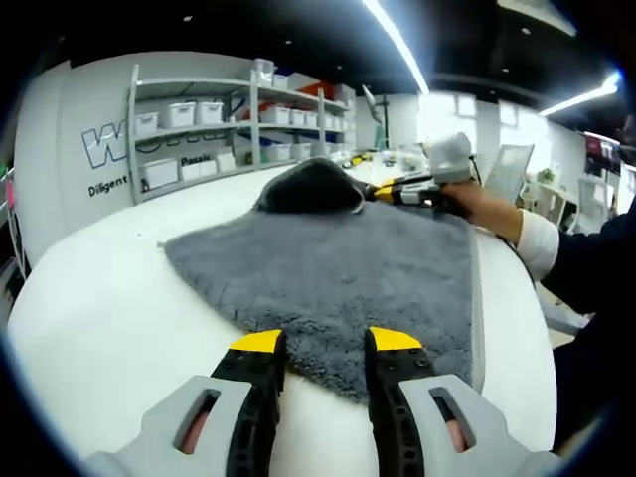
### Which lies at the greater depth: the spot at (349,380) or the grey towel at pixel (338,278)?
The grey towel at pixel (338,278)

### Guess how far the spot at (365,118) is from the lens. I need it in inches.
Roughly 204.1in

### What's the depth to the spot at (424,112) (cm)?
Roughly 457.1cm

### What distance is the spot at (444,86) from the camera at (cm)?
Roughly 378.7cm

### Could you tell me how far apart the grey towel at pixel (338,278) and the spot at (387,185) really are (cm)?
Roughly 25.8cm

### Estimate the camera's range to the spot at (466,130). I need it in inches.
Roughly 163.3in

